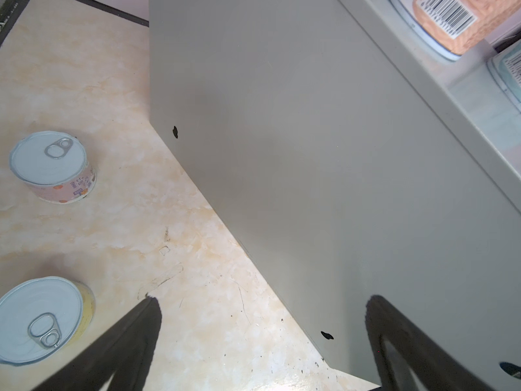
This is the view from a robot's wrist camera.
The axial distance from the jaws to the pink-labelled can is 0.200 m.
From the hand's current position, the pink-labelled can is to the left.
